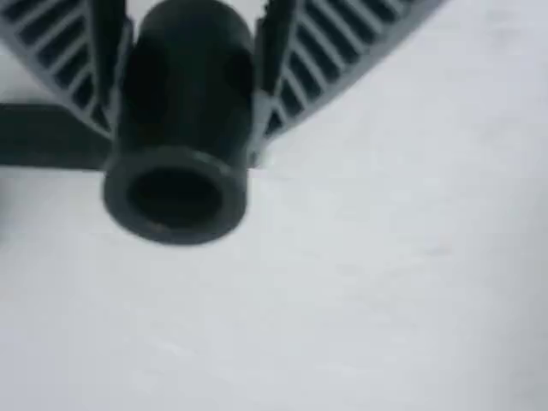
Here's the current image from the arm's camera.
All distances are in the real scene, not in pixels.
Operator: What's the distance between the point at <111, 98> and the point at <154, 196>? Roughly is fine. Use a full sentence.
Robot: The vector from the point at <111, 98> to the point at <154, 196> has a length of 3 cm.
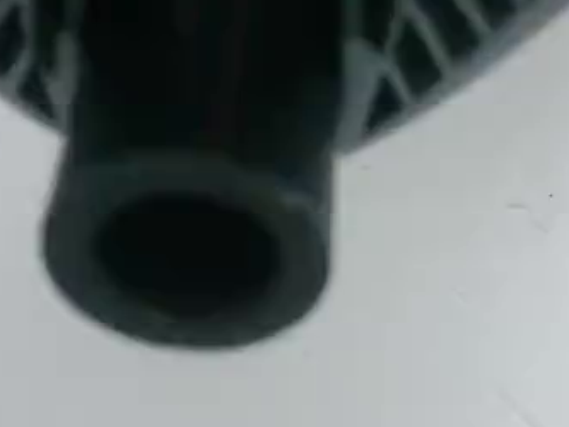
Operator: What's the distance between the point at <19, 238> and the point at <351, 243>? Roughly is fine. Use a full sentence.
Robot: The vector from the point at <19, 238> to the point at <351, 243> has a length of 9 cm.
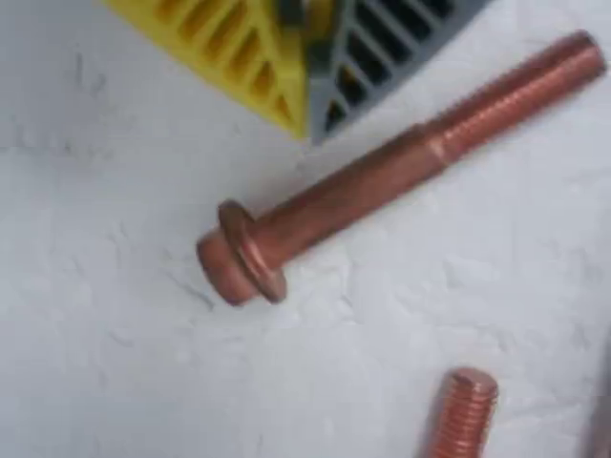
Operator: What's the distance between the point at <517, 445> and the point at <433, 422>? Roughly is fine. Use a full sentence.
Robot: The vector from the point at <517, 445> to the point at <433, 422> has a length of 3 cm.
